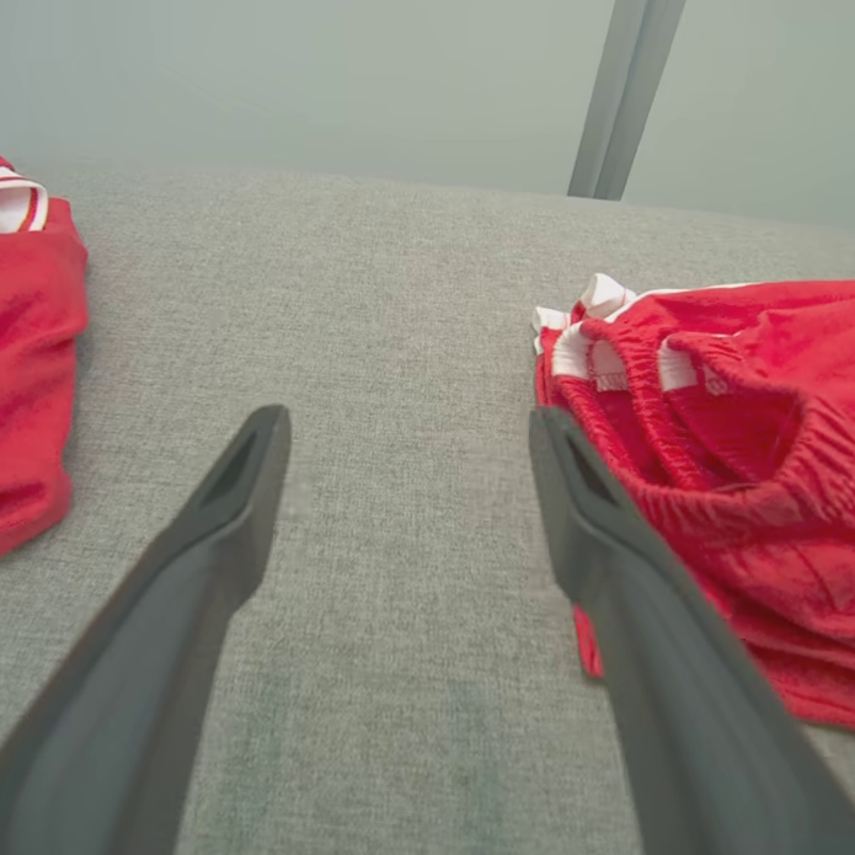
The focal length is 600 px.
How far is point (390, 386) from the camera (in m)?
0.223
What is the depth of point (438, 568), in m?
0.171
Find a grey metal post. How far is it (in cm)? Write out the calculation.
Position in the image: (602, 167)
Opposite edges: (598, 73), (656, 88)
Size in pixels = √((656 − 598)² + (88 − 73)²) = 60 px
Real size ≈ 6.4 cm
Distance from the camera = focal length × real size / size in pixels = 600 × 6.4 / 60 = 64.0 cm
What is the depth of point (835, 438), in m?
0.132
